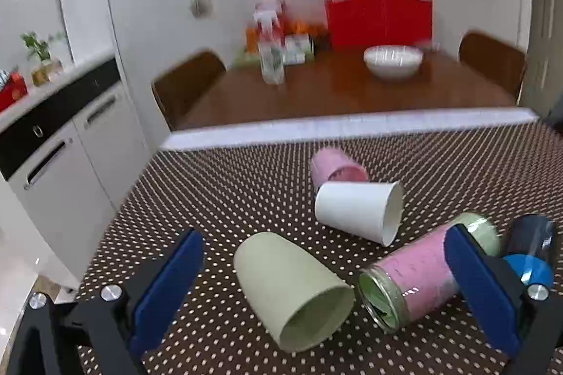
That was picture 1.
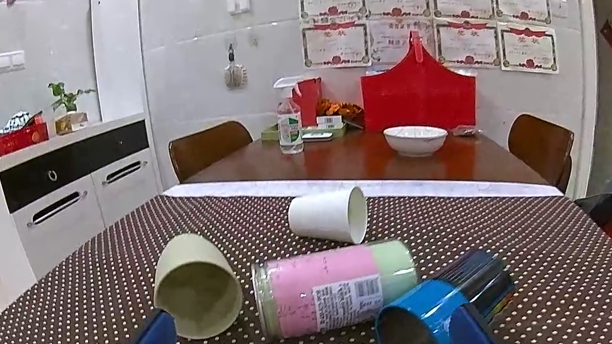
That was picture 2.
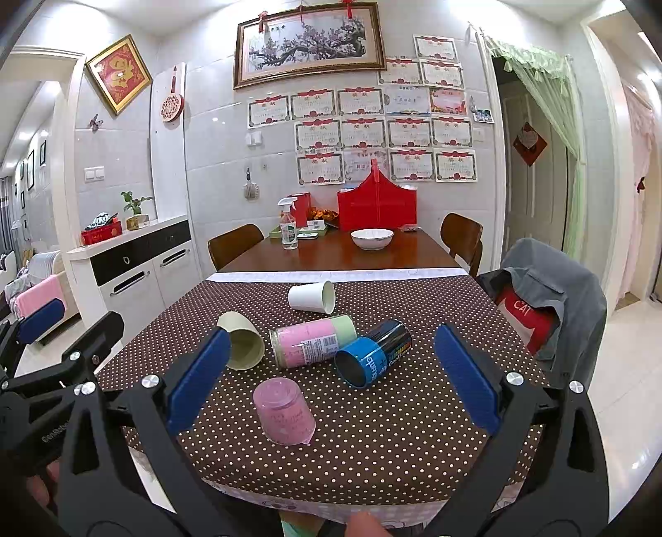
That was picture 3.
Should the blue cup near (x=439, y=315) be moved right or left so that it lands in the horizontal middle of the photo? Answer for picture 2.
left
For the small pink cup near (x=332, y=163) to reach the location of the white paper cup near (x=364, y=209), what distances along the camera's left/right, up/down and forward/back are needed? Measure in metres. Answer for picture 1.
right by 0.032m, down by 0.046m, back by 0.077m
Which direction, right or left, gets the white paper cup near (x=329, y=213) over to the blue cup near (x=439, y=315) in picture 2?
right
